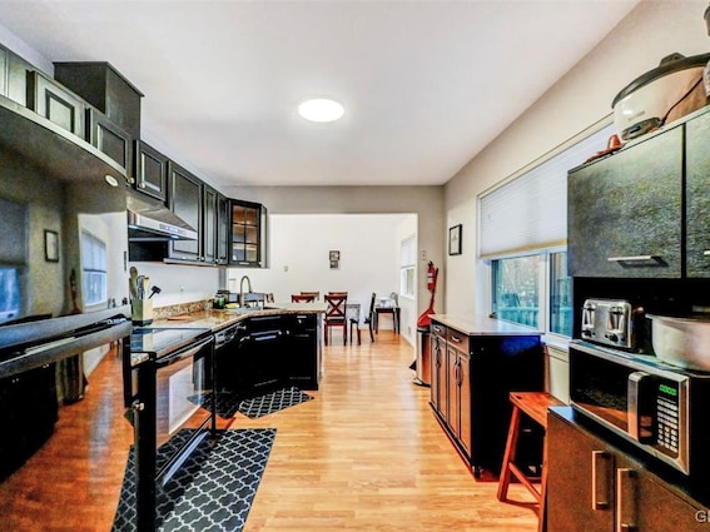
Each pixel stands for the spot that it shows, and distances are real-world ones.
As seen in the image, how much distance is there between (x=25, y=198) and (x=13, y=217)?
0.05m

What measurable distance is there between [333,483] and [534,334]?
5.19 feet

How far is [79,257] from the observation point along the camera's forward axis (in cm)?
80

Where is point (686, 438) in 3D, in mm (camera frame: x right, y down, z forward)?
(819, 428, 863)

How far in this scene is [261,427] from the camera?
2749 millimetres

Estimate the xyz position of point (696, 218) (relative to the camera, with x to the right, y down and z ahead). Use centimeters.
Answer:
(88, -12, 90)

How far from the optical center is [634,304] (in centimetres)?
126

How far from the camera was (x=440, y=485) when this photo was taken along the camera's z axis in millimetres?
2057

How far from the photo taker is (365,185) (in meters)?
4.37

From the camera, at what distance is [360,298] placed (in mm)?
7491

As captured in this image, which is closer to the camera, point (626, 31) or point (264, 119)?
point (626, 31)

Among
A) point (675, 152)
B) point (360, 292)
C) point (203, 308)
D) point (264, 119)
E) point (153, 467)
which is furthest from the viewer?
point (360, 292)

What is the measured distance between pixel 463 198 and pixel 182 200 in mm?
2845

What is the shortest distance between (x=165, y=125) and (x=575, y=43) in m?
2.73

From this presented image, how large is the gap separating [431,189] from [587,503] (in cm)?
374

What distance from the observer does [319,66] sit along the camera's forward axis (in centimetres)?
184

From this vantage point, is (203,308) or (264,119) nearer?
(264,119)

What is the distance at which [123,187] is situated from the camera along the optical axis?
1001mm

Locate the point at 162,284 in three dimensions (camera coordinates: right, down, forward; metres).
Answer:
(-1.81, 0.17, 3.01)

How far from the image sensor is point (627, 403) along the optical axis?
1031 millimetres

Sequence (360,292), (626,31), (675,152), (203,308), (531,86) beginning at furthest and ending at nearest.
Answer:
(360,292), (203,308), (531,86), (626,31), (675,152)

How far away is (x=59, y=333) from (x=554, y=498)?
1748 millimetres
